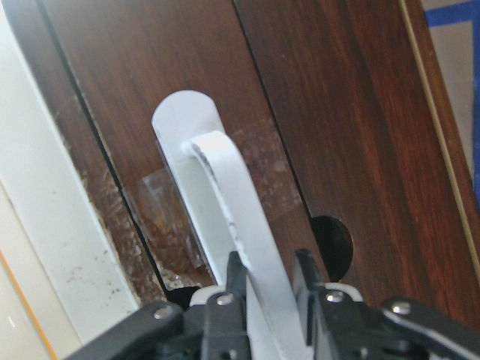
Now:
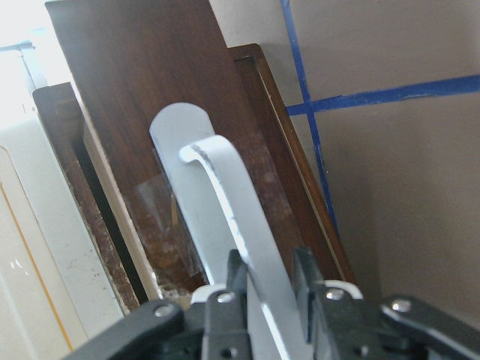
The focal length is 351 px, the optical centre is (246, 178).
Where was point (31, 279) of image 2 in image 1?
[7, 300]
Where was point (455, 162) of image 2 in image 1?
out of view
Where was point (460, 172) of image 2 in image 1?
out of view
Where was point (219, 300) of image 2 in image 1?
moved
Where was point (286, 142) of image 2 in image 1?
[420, 74]
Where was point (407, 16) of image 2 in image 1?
out of view
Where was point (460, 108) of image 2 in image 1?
out of view
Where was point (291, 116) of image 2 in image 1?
[432, 29]
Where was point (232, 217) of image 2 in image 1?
moved
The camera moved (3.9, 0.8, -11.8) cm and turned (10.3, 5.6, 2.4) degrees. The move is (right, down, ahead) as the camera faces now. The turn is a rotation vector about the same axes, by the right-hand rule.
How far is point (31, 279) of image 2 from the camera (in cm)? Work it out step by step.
In image 1: (7, 300)
Lens distortion: small
Corrected for the turn = (7, 300) rotated by (-10.3, -5.6, -2.4) degrees = (-65, 403)
Parallax in y = 403 - 279 = 124 px
Pixels from centre = 403 - 178 = 225 px
Depth = (focal length * move down - pixels from centre * move ahead) / parallax = (351 * 0.8 - 225 * (-11.8)) / 124 = (280.8 - (-2655)) / 124 = 2935.8 / 124 = 23.7 cm
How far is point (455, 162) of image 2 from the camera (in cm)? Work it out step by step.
In image 1: out of view, so can't triangulate
Estimated depth ≈ 22.6 cm
